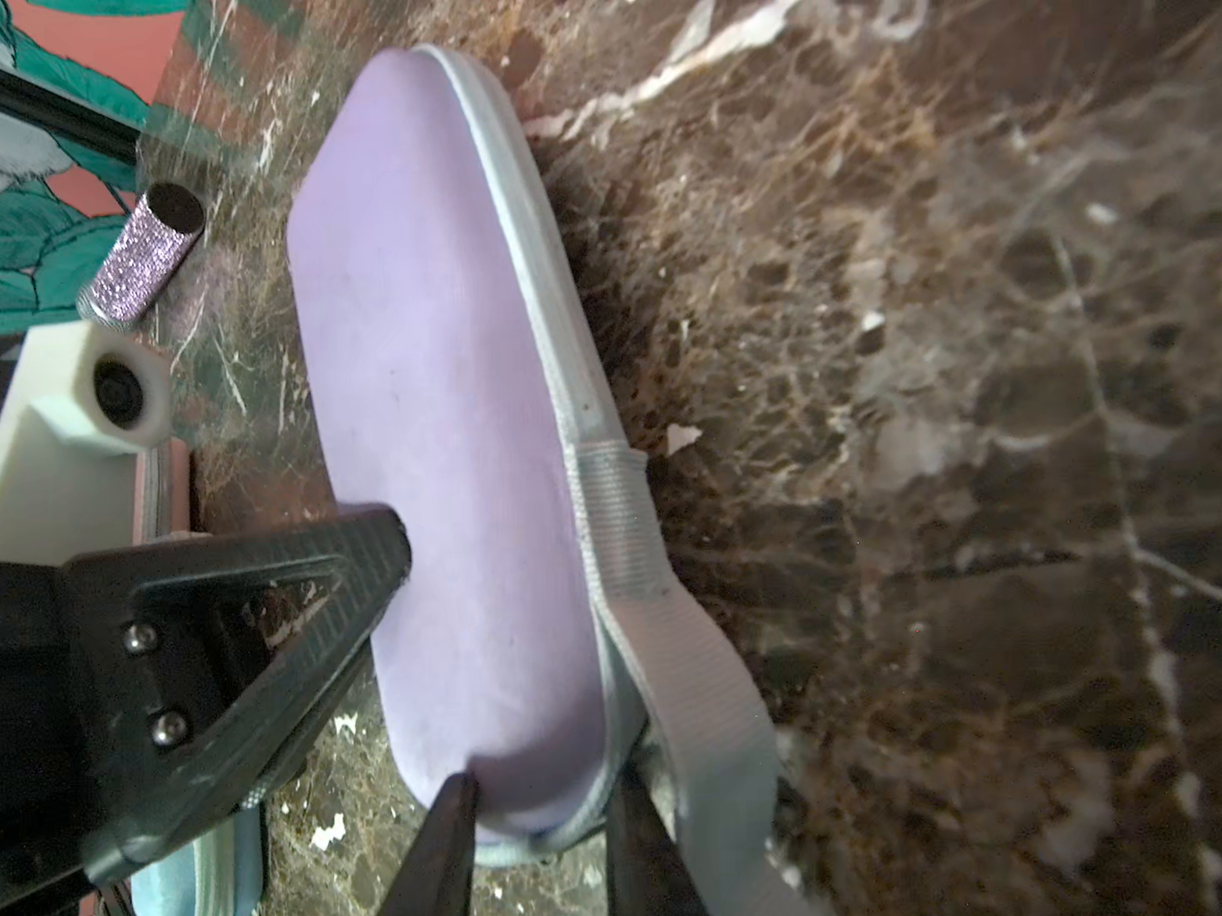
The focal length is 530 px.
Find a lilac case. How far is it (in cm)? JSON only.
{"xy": [428, 379], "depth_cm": 11.7}
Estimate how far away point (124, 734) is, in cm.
11.4
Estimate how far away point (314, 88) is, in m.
0.26
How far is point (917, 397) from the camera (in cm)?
8.5
